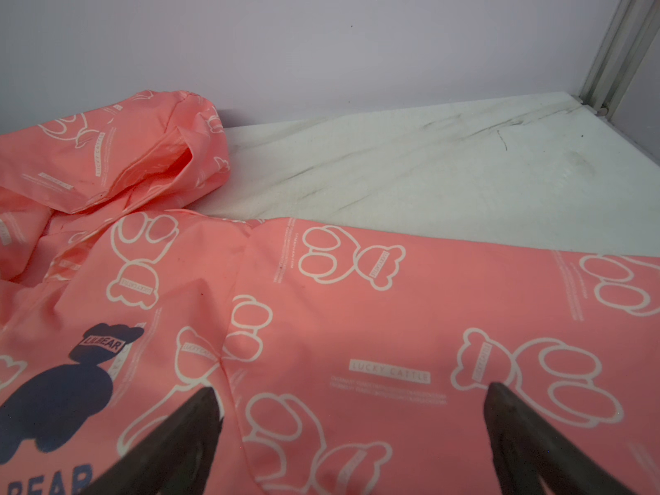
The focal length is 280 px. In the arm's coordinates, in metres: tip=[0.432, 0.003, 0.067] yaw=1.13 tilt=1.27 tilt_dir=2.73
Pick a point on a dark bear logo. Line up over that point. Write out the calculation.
Dark bear logo: pixel (53, 399)
Spot straight below the gripper: (357, 438)
Gap right in the image ≈ -0.140 m
Gap up in the image ≈ 0.013 m
Image right, in the arm's axes = (cos(yaw), sin(yaw)) = (cos(1.13), sin(1.13)) = (0.427, 0.904)
Image up, in the arm's axes = (-sin(yaw), cos(yaw)) = (-0.904, 0.427)
Move = gap right × image right + gap up × image up = -0.140 × (0.427, 0.904) + 0.013 × (-0.904, 0.427) = (-0.072, -0.121) m
New position = tip + move = (0.432, 0.003) + (-0.072, -0.121) = (0.360, -0.118) m
Distance to move = √((-0.072)² + (-0.121)²) = 0.141 m
Lined up already (within 0.02 m)? 0.141 ≥ 0.02, so no
